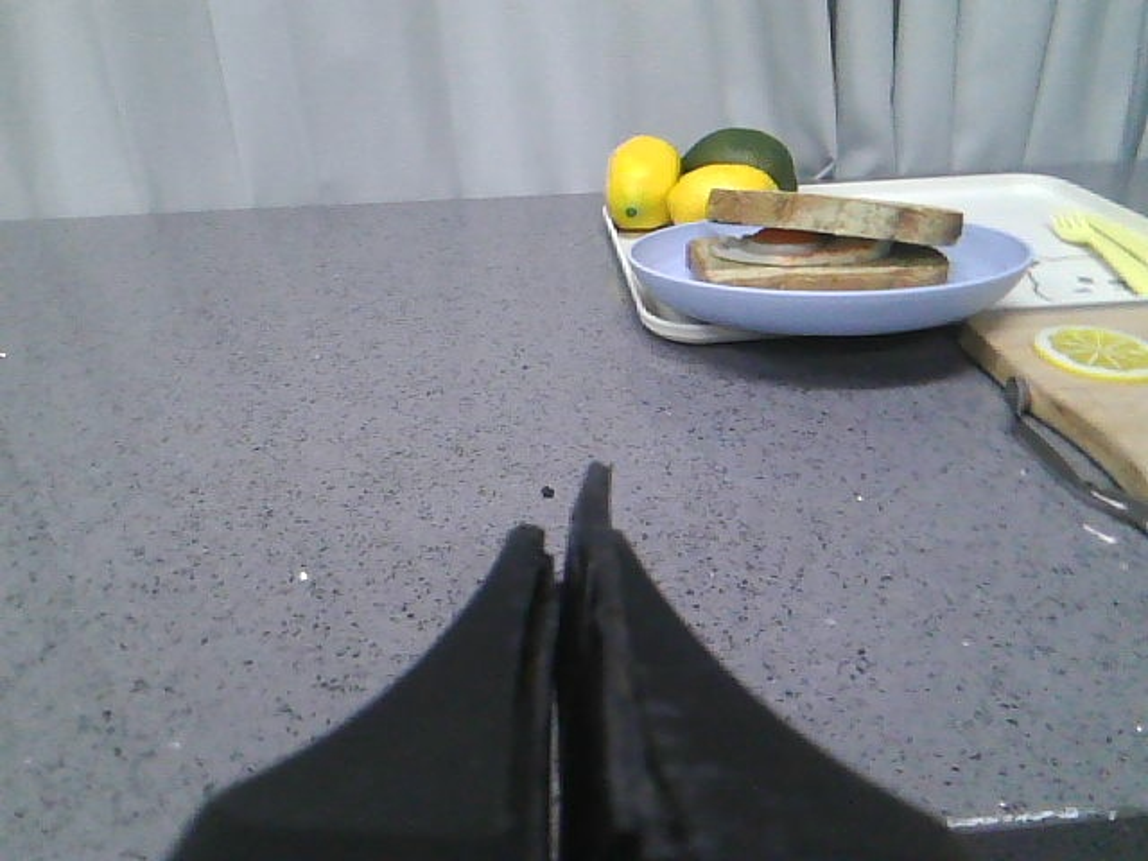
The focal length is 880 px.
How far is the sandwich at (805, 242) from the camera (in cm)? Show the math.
Physical span ≈ 13.6 cm
Endpoints: (725, 235), (943, 254)
Span in pixels = √((943 - 725)² + (254 - 235)²) = 219 px
Distance = focal length × physical span / span in pixels = 880 × 13.6 / 219 = 54.6 cm
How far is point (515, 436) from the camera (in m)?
0.423
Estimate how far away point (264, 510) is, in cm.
37.6
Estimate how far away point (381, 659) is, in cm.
29.7
